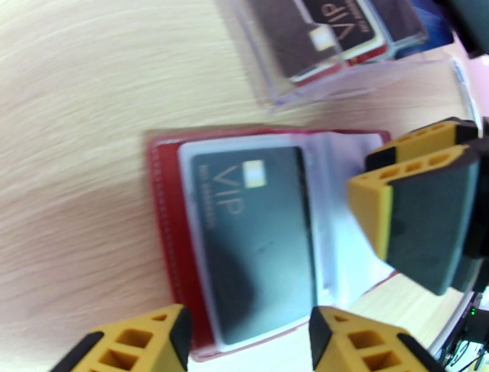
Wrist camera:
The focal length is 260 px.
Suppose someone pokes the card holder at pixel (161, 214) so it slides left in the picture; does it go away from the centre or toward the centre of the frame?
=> away from the centre
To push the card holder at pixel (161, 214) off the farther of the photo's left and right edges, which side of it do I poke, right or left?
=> left
